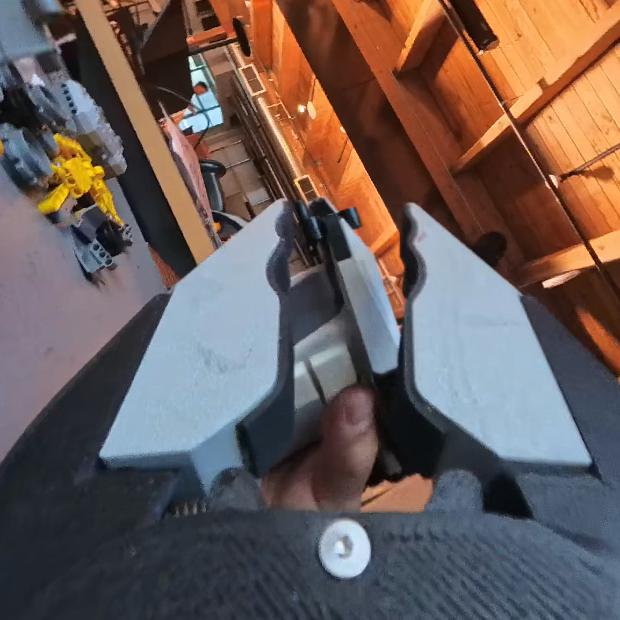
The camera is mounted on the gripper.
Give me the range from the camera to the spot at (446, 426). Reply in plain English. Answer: The spot at (446, 426) sits 69mm from the camera.
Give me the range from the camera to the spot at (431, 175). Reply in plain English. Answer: The spot at (431, 175) sits 4246mm from the camera.
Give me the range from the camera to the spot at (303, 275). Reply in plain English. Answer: The spot at (303, 275) sits 188mm from the camera.
